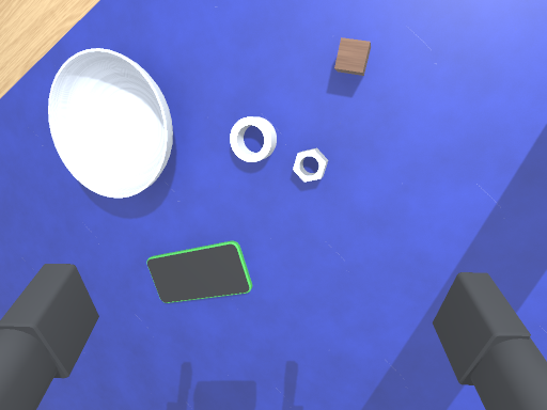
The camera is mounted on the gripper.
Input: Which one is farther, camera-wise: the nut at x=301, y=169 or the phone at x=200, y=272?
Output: phone
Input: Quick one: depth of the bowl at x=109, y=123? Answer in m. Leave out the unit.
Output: 0.428
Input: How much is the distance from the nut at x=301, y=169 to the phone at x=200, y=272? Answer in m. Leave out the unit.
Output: 0.201
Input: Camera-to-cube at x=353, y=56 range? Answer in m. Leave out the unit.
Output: 0.301
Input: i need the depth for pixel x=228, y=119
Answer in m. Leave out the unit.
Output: 0.381
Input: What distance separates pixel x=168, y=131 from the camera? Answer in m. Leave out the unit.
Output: 0.357
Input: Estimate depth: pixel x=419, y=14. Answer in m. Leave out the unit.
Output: 0.300
